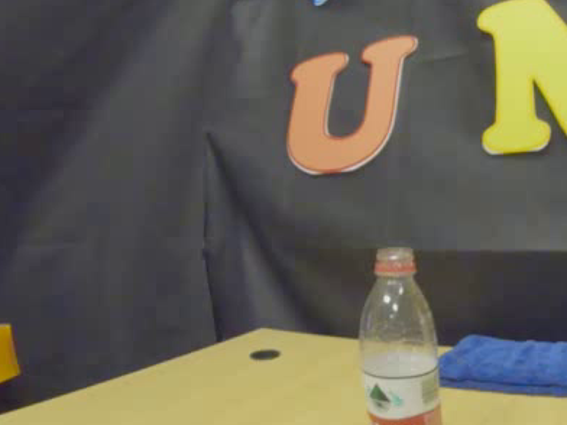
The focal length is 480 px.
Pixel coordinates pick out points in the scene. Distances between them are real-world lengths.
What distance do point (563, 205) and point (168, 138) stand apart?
3.128 feet

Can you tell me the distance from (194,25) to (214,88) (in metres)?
0.228

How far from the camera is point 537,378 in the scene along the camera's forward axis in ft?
1.574

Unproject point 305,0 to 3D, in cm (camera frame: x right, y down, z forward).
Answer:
(-0.9, -63.7, 116.5)

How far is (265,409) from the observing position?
56.7cm

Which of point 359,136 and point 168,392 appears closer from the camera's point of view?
point 168,392

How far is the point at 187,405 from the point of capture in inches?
24.01

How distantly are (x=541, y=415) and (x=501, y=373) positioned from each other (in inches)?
4.66

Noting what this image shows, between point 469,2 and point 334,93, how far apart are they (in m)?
0.361

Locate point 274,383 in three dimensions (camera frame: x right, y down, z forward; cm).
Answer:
(-3.4, 28.1, 66.6)

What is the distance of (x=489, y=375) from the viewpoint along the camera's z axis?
1.708ft

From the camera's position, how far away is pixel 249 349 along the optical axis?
884 mm

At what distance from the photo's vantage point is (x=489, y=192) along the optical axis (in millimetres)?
691

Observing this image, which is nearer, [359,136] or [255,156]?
[359,136]

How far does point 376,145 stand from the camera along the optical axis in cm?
88.2

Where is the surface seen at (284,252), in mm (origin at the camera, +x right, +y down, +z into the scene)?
(1, 99, 1061)

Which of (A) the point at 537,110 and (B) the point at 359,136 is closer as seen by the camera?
(A) the point at 537,110

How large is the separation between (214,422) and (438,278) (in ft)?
1.528

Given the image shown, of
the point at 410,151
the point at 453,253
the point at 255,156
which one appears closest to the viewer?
the point at 453,253

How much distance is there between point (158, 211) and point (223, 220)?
18.2cm

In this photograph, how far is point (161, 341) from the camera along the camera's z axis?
1095 millimetres

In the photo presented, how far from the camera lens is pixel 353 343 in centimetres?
82.5

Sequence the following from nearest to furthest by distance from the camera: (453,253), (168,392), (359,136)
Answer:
1. (168,392)
2. (453,253)
3. (359,136)
